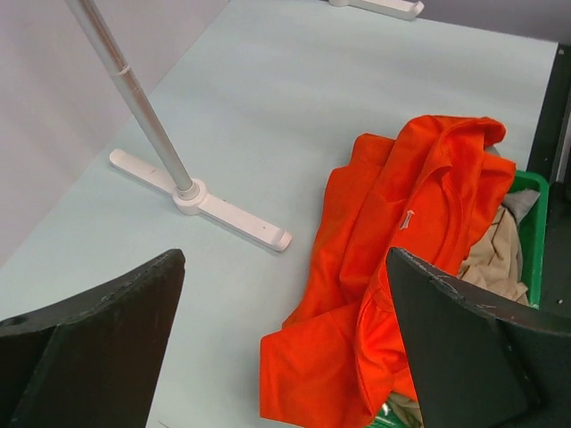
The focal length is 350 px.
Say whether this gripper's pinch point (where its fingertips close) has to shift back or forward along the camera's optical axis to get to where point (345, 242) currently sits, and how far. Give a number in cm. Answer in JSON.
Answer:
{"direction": "forward", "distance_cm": 28.6}

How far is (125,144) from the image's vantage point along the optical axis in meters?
0.657

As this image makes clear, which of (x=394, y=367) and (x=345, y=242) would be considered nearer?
(x=394, y=367)

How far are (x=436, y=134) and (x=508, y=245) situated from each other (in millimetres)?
169

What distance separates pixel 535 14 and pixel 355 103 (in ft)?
1.353

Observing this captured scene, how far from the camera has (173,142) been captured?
645 millimetres

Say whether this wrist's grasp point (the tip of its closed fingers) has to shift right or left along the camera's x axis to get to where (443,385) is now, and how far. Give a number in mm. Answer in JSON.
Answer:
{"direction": "right", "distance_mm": 46}

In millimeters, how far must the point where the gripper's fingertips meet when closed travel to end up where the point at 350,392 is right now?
265

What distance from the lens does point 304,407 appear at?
0.366 meters

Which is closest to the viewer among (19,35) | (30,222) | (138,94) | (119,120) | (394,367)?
(394,367)

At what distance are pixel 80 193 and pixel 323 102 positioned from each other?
46.9 cm

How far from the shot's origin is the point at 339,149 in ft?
1.951

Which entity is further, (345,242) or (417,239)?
(345,242)

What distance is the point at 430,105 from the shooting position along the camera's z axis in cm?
61.7

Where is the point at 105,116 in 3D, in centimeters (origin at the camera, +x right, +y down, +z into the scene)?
(-33.8, -18.6, 63.9)

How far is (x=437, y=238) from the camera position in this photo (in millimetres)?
404

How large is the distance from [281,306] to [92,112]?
1.561 ft

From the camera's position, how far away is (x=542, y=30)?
0.696 metres

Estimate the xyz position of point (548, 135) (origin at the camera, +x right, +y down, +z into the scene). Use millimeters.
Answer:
(428, -133, 568)

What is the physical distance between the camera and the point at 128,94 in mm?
386

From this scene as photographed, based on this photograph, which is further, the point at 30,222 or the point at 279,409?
the point at 30,222

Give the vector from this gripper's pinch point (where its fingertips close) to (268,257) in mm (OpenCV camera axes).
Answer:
(-29, 42, 370)

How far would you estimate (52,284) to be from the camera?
538 mm

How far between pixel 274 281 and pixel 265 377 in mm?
143

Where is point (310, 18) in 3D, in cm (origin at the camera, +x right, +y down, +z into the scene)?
(4.8, -44.3, 77.1)

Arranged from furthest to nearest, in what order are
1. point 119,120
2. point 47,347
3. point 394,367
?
point 119,120, point 394,367, point 47,347

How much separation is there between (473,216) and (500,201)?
0.043 metres
